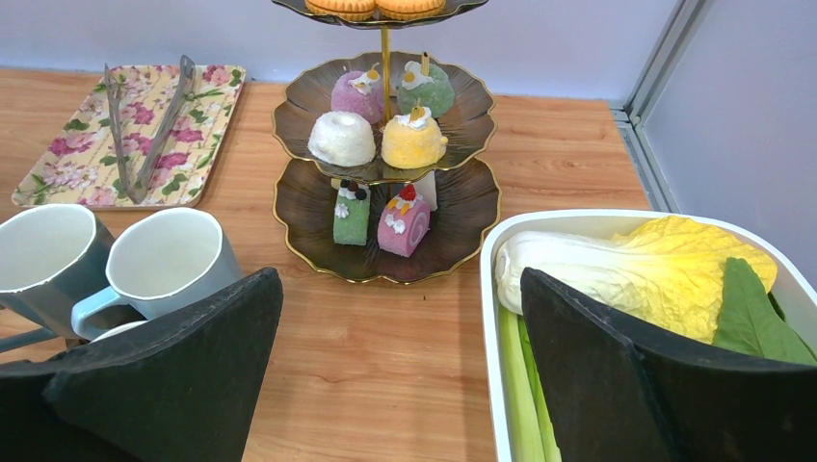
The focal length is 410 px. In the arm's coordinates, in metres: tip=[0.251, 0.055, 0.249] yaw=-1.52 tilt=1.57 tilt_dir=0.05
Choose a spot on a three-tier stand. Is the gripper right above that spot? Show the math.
Three-tier stand: at (469, 194)
Where the gripper would land: (391, 441)
Error right in the picture: about 0.083 m
Error up in the picture: about 0.253 m
Picture right, in the arm's axes = (cos(yaw), sin(yaw)) = (cos(-1.52), sin(-1.52)) = (0.051, -0.999)
Picture up, in the arm's axes = (-sin(yaw), cos(yaw)) = (0.999, 0.051)
Move = error right * picture right + error up * picture up = 0.083 * (0.051, -0.999) + 0.253 * (0.999, 0.051) = (0.257, -0.070) m
Target = tip + move = (0.251, 0.055) + (0.257, -0.070) = (0.508, -0.015) m
Distance to move = sqrt(0.257^2 + (-0.070)^2) = 0.266 m
Lined up (within 0.02 m)? 0.266 >= 0.02, so no
